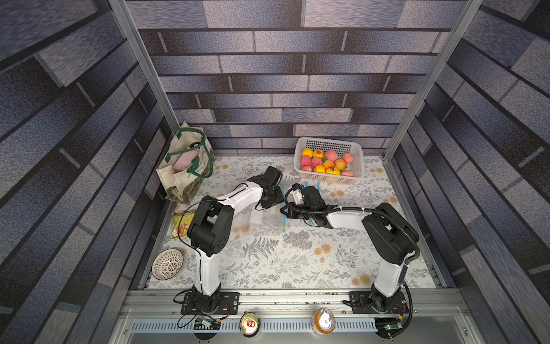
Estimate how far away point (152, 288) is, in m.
0.794
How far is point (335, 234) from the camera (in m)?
0.929
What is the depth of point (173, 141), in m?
0.990
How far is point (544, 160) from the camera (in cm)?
52.3
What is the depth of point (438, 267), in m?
0.884
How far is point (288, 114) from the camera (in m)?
1.070
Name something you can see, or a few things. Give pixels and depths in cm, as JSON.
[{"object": "clear zip-top bag blue zipper", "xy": [272, 215], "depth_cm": 97.7}, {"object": "white plastic mesh basket", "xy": [317, 160], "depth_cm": 112.7}, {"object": "orange clear bottle", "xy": [323, 321], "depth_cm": 62.4}, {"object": "white round strainer bowl", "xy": [167, 263], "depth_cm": 83.1}, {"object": "canvas tote bag green handles", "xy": [189, 162], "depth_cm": 91.7}]
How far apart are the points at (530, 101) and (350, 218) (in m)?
0.559
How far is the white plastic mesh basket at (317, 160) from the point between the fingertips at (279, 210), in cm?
37.3
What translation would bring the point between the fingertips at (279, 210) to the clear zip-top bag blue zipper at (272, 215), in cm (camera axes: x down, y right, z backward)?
2.9, -3.2, -4.4
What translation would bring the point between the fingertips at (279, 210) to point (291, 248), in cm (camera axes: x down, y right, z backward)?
15.3, 5.1, 4.6
